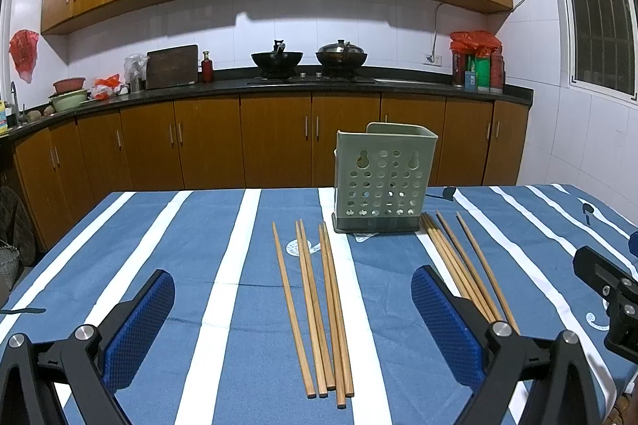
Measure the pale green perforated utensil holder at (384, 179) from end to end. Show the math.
Actual size ~ 15.6 cm
Endpoints: (382, 232), (387, 123)
Size in pixels = sqrt((387 - 382)**2 + (232 - 123)**2) = 109 px
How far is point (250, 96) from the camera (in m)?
1.440
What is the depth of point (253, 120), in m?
1.490
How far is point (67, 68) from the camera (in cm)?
177.4
